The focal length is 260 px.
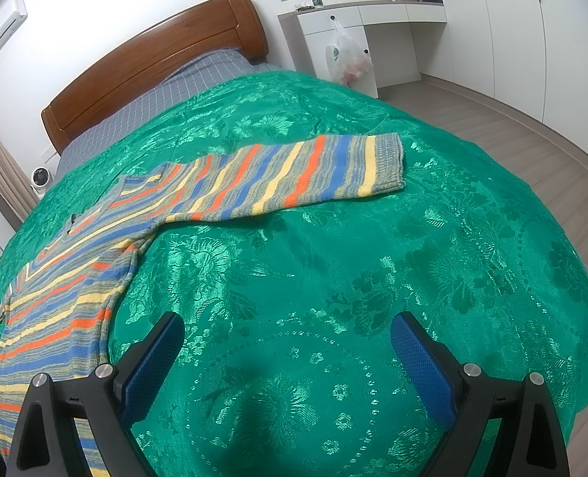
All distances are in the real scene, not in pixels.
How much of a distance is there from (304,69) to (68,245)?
5.823 feet

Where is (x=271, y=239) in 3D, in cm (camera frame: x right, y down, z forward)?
(-1.7, 0.1, 20.1)

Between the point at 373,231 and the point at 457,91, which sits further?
the point at 457,91

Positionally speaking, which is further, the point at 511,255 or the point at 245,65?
the point at 245,65

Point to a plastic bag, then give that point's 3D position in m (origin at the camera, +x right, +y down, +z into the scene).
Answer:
(347,58), at (0.332, -1.097, 1.323)

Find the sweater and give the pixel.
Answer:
[265,178]

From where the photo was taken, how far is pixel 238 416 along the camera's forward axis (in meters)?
0.112

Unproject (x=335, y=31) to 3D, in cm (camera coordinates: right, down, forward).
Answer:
(26.1, -126.3, 123.6)

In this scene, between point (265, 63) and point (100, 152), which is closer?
point (100, 152)

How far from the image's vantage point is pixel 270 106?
41.4cm

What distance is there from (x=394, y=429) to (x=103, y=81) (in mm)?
2239

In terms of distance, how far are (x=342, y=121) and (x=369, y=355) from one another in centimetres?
27.9

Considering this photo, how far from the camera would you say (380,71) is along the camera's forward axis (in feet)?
6.226

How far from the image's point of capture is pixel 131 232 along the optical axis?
250 millimetres

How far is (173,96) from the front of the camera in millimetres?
1198

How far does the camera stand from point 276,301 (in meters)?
0.160

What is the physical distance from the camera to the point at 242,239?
0.210 metres

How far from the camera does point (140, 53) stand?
1280 millimetres

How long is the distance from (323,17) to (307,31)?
0.476ft
